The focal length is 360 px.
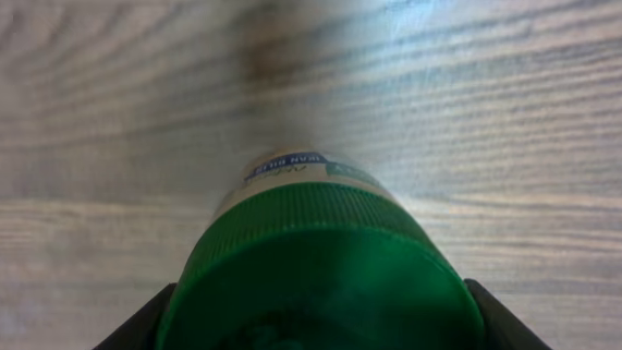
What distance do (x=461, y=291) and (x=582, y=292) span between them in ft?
0.864

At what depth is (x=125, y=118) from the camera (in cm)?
22.2

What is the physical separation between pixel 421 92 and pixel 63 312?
324 mm

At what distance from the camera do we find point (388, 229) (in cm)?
7.0

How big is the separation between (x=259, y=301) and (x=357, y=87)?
164mm

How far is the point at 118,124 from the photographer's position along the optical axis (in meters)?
0.224

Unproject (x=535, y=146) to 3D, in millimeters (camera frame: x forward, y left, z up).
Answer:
(219, -140, 18)

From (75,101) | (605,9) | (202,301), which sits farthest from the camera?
(75,101)

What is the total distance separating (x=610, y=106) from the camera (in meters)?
0.208

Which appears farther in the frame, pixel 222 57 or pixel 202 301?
pixel 222 57

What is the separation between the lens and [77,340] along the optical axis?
30.1cm

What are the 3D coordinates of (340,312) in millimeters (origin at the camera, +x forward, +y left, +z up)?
(71, -6, -28)

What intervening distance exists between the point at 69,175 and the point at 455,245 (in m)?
0.272

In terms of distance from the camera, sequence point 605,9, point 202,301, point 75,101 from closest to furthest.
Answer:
point 202,301
point 605,9
point 75,101

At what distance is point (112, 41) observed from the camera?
0.204 metres

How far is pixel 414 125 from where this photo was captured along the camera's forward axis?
0.217 meters

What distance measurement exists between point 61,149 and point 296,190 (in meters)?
0.221

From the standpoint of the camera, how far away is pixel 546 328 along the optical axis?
0.276 m

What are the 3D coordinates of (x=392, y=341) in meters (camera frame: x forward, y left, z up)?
(0.073, -0.017, -0.035)

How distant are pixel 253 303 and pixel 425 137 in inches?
7.02

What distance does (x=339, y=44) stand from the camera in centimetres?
20.1

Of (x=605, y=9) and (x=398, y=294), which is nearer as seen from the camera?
(x=398, y=294)
